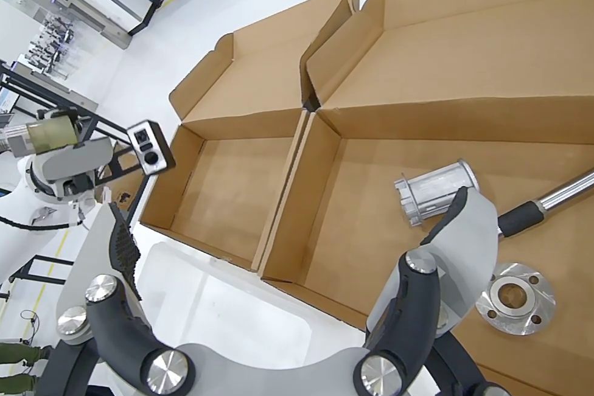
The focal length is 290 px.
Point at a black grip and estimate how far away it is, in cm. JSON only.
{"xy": [521, 219], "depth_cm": 23.2}
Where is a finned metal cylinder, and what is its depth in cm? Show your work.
Location: (435, 191)
Edge pixels: (401, 206), (474, 172)
Size in the image = sqrt((474 - 401)^2 + (206 - 172)^2) = 81 px
Real size ≈ 6.8 cm
Depth = focal length * real size / size in the image = 290 * 6.8 / 81 = 24.3 cm
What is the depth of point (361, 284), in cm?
31.1
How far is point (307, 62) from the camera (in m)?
0.356
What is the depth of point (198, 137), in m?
0.607
